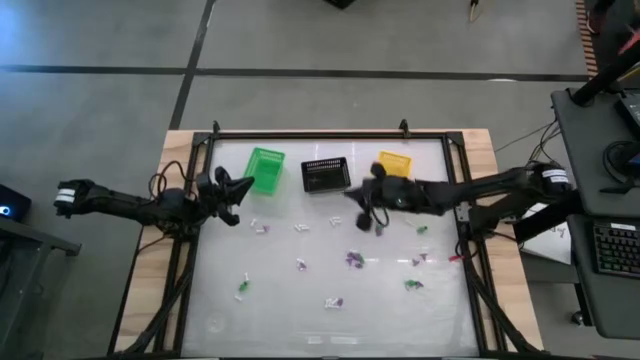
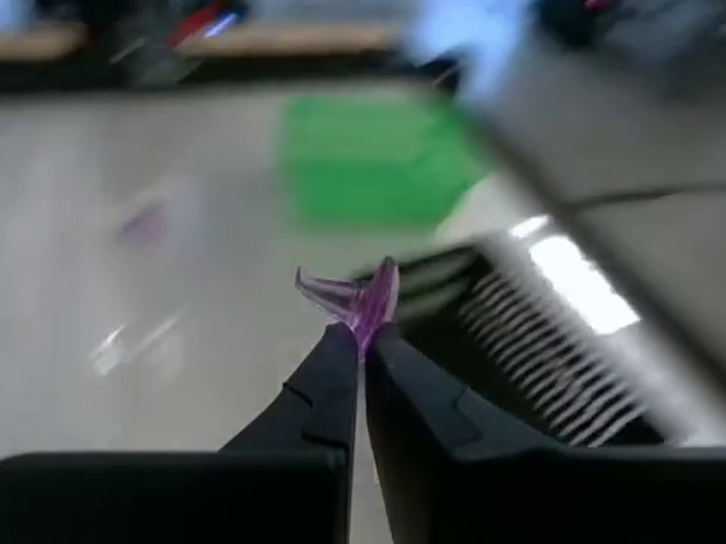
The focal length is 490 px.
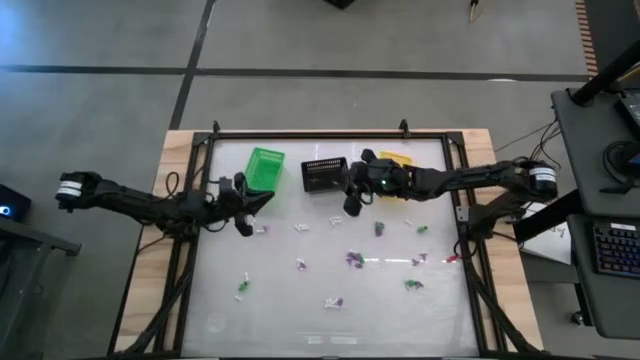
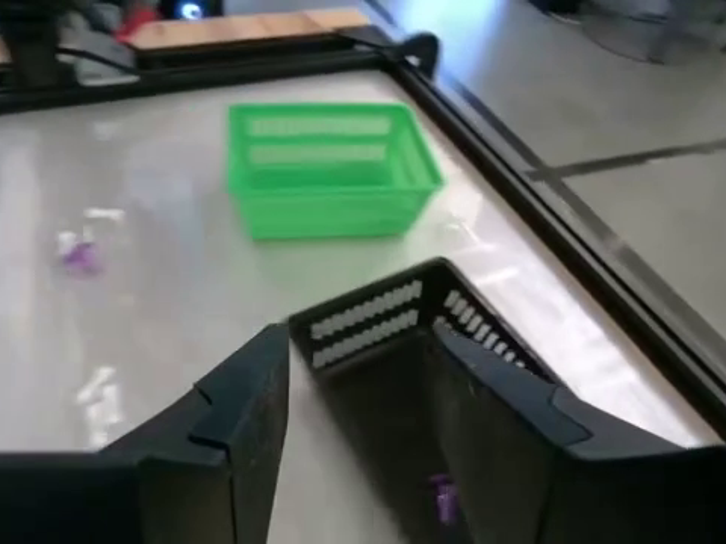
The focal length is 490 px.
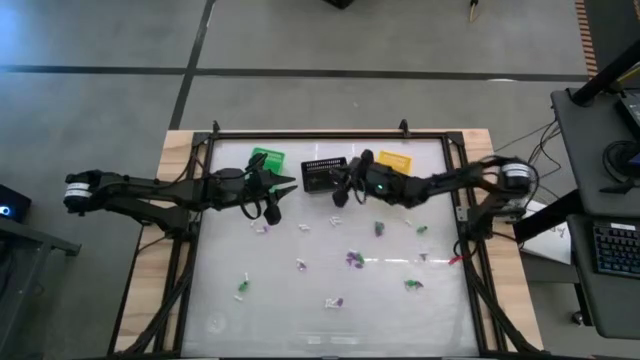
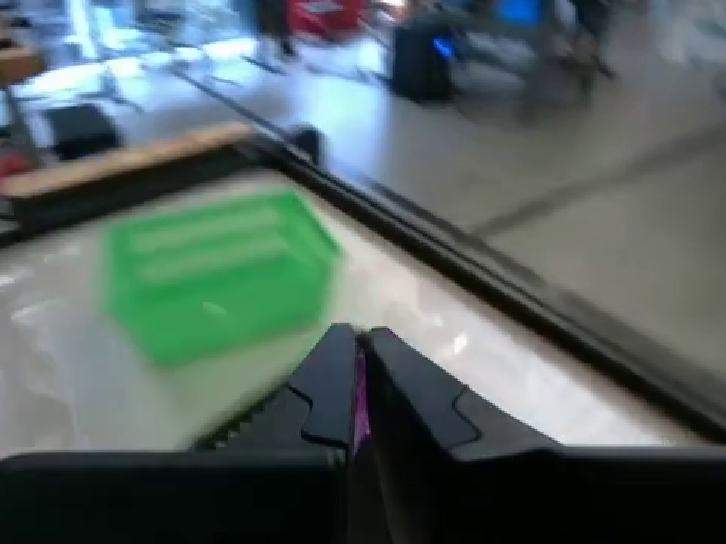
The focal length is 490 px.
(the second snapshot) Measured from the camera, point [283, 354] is 30.5 cm away.
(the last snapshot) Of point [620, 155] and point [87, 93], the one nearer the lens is point [620, 155].
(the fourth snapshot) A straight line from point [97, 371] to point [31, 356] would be 4.3 cm long.
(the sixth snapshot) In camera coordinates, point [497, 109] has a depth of 330.0 cm.
